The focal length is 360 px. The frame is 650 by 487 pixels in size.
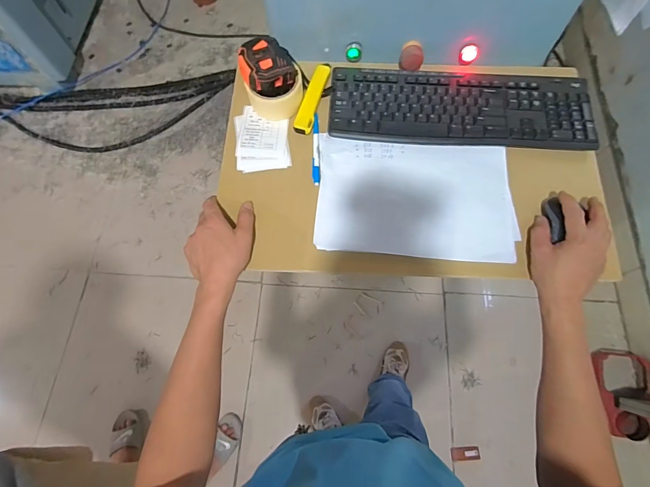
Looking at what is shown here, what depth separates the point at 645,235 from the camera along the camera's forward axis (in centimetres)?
144.7

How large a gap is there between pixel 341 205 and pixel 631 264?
61.26 inches

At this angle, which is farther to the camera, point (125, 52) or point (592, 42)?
point (125, 52)

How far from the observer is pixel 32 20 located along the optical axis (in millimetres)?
1662

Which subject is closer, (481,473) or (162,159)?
(481,473)

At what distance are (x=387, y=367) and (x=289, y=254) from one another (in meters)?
1.071

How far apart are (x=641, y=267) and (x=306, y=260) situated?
1601 millimetres

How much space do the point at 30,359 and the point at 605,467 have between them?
194.6cm

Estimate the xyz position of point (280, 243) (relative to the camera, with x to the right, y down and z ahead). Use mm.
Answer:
(-66, 0, 543)

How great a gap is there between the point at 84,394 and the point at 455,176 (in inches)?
66.08

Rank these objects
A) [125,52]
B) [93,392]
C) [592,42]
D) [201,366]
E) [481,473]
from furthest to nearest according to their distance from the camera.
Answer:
[125,52], [592,42], [93,392], [481,473], [201,366]

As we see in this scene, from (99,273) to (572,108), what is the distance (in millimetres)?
1832

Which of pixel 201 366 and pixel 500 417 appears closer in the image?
pixel 201 366

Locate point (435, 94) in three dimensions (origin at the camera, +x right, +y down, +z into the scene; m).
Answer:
(0.186, -0.252, 0.610)

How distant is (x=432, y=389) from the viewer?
1463 mm

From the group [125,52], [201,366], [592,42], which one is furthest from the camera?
[125,52]

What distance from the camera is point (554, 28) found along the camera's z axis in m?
0.587

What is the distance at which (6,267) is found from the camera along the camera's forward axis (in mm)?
1708

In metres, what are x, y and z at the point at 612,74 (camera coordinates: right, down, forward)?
(1.279, -0.751, 1.613)

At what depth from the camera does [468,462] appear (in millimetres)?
1369

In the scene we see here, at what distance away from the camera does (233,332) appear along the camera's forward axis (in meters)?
1.576

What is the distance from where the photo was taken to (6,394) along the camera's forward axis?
147.9 cm

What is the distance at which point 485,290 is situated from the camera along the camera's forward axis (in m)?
1.452
